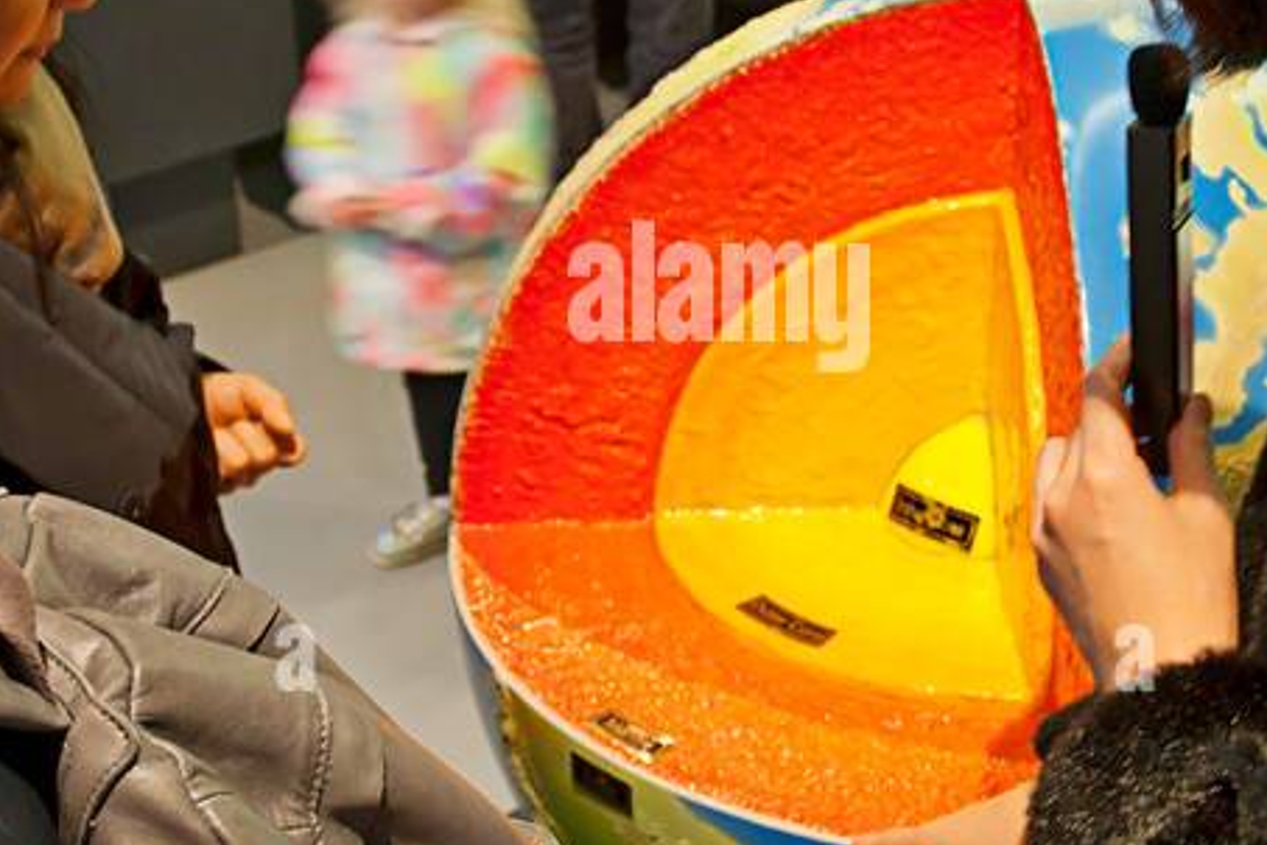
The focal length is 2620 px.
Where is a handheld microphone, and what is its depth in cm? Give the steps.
Location: (1159, 250)
Edges: (1156, 43), (1164, 471)
Size in the image = √((1164 - 1156)² + (471 - 43)²) = 428 px
True size ≈ 16.9 cm
Distance from the camera = focal length · true size / size in the image = 2620 · 16.9 / 428 = 103.5 cm
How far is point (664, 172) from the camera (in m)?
1.649
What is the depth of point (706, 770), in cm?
142.5
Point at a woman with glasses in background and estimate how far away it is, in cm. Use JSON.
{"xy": [4, 110], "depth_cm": 139.0}
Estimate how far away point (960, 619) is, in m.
1.533
